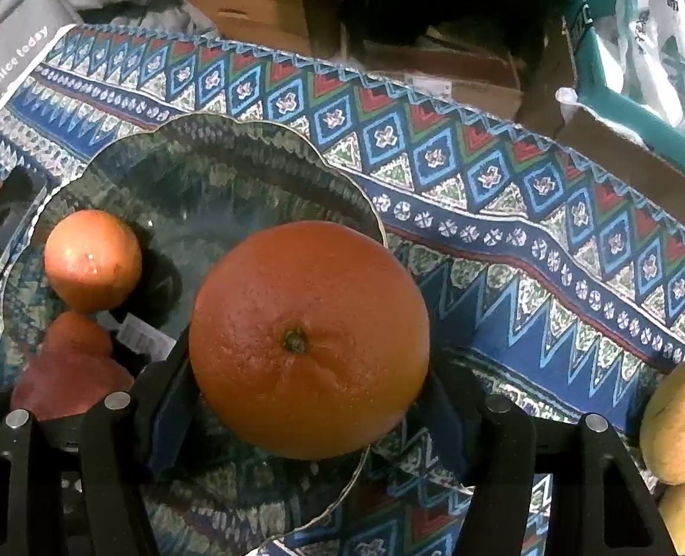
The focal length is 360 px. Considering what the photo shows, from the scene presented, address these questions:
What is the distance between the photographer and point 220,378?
0.261ft

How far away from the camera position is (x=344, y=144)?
0.221m

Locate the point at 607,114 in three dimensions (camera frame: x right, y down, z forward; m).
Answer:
(0.278, -0.154, 0.272)

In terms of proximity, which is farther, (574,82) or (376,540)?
(574,82)

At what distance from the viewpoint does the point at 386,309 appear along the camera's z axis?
0.082 m

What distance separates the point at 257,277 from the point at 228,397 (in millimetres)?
30

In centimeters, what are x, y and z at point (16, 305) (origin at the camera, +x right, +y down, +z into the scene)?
(-22.0, 2.7, 17.5)

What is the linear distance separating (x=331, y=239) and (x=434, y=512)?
142mm

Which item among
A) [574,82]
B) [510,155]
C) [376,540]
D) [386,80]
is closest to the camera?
[376,540]

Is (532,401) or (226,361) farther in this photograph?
(532,401)

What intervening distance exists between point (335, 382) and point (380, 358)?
0.011 metres

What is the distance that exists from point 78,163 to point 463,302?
0.317 metres

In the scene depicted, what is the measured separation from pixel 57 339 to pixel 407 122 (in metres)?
0.254

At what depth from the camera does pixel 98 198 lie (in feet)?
0.659

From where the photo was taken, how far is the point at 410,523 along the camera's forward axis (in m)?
0.141

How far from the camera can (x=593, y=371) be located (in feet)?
0.556

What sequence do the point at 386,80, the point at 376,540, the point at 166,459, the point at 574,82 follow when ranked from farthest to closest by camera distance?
the point at 574,82 > the point at 386,80 > the point at 376,540 > the point at 166,459

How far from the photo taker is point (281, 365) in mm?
76

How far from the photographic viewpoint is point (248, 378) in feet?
0.253

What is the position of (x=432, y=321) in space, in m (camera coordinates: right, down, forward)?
(0.046, 0.022, 0.182)

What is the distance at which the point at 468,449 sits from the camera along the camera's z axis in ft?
0.227

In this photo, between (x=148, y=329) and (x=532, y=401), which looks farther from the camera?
(x=148, y=329)

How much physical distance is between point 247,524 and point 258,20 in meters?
0.822
